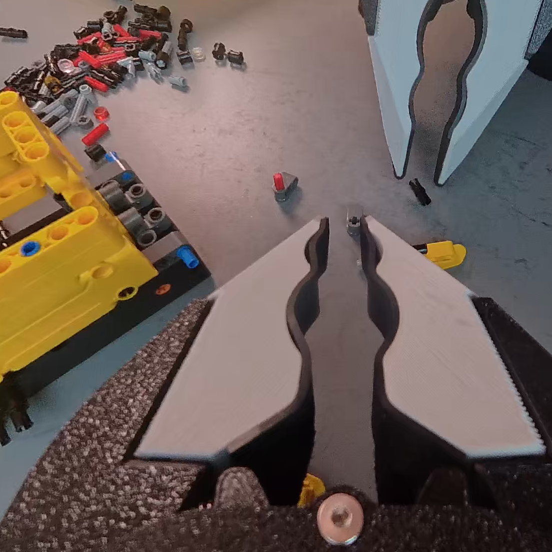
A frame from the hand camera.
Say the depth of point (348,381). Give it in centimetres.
~16.7 centimetres
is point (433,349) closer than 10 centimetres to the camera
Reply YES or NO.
YES
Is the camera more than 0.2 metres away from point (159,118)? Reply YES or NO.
YES
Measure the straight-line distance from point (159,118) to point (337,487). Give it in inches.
~8.6 inches
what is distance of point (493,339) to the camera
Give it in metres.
~0.078 metres
